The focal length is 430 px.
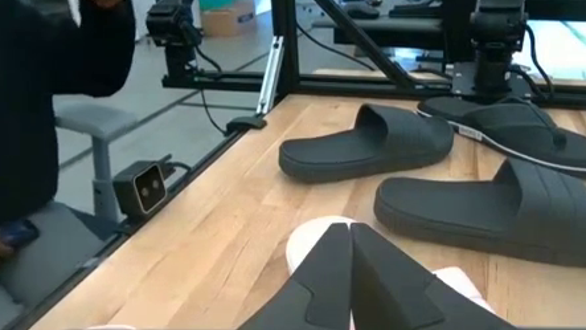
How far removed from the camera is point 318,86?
31.95 inches

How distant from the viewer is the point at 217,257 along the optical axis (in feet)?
1.287

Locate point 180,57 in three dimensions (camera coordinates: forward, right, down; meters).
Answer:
(0.870, -0.224, -0.215)

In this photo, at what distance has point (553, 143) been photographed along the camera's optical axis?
0.504 metres

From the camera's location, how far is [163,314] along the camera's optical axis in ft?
1.102

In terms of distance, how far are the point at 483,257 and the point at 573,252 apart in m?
0.070

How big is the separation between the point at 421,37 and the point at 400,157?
2.185ft

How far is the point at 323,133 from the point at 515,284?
36.4 cm

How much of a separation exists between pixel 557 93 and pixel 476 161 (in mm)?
285

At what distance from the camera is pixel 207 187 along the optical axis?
1.678 ft

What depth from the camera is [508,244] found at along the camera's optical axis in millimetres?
358

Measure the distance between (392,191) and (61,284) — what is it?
1.019 feet

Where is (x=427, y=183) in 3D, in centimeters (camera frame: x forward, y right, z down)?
(43.8, 14.0, 1.9)

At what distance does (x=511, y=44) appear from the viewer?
664mm

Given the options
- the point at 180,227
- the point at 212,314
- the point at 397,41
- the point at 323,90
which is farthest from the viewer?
the point at 397,41

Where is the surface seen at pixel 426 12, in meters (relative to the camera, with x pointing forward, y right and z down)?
(1.123, 0.358, -0.406)

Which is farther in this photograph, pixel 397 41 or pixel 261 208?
pixel 397 41

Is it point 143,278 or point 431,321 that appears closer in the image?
point 431,321

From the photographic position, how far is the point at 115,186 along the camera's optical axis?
442mm

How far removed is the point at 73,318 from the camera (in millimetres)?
339

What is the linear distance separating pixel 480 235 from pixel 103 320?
315 millimetres

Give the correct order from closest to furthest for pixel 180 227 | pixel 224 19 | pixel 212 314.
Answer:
pixel 212 314
pixel 180 227
pixel 224 19

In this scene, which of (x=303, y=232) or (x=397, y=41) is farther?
(x=397, y=41)
